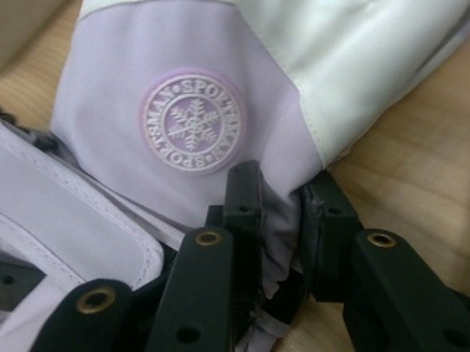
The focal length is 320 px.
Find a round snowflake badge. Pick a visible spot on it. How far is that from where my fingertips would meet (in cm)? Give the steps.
Where the fingertips would meet: at (270, 194), depth: about 11.2 cm
Round snowflake badge: at (191, 115), depth: about 8.9 cm
Ahead = object depth - fingertip depth = 8.9 - 11.2 = -2.3 cm
Right of the fingertips: about -2.4 cm
Down from the fingertips: about -2.3 cm
Total distance = sqrt(ahead^2 + right^2 + down^2) = sqrt((-2.3)^2 + (-2.4)^2 + (-2.3)^2) = 4.0 cm
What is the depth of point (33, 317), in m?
0.09
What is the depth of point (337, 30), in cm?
9.9
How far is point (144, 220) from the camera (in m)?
0.10
